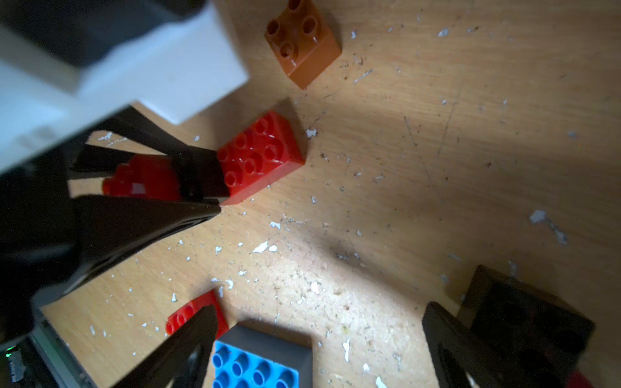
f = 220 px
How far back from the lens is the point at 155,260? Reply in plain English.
It's about 201 millimeters away.
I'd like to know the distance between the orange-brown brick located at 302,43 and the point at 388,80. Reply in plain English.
They're about 50 millimeters apart.
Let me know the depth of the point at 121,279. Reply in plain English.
223 millimeters.
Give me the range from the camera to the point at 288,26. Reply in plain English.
Roughly 122 millimeters from the viewpoint.
